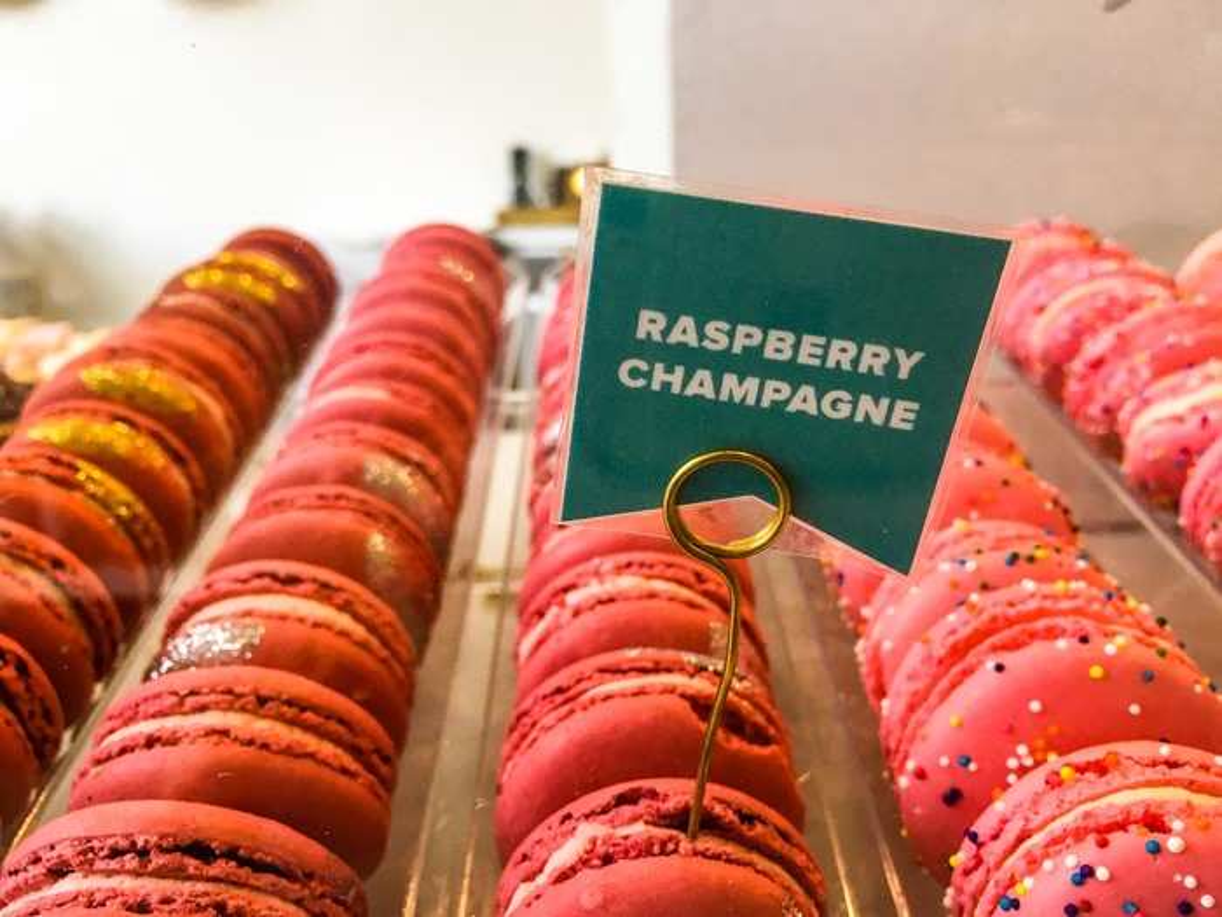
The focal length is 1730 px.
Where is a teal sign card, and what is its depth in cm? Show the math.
Position in the image: (774, 358)
Endpoints: (582, 337), (969, 376)
Size in pixels = sqrt((969 - 582)^2 + (376 - 337)^2) = 389 px
Real size: about 4.9 cm
Depth = focal length * real size / size in pixels = 1730 * 4.9 / 389 = 21.8 cm
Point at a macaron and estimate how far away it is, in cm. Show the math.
Position in the image: (1030, 701)
Endpoints: (891, 760), (1173, 641)
Size in pixels = sqrt((1173 - 891)^2 + (760 - 641)^2) = 306 px
Real size: about 4.8 cm
Depth = focal length * real size / size in pixels = 1730 * 4.8 / 306 = 27.1 cm
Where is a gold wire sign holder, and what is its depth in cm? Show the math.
Position in the image: (728, 575)
Endpoints: (693, 837), (732, 449)
Size in pixels = sqrt((732 - 693)^2 + (837 - 449)^2) = 390 px
Real size: about 5.0 cm
Depth = focal length * real size / size in pixels = 1730 * 5.0 / 390 = 22.2 cm
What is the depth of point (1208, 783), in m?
0.241
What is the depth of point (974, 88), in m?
0.386
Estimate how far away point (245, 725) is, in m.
0.262
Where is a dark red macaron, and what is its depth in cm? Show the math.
Position in the image: (254, 753)
Endpoints: (96, 729), (393, 781)
Size in pixels = sqrt((393 - 96)^2 + (781 - 729)^2) = 302 px
Real size: about 4.6 cm
Depth = focal length * real size / size in pixels = 1730 * 4.6 / 302 = 26.4 cm
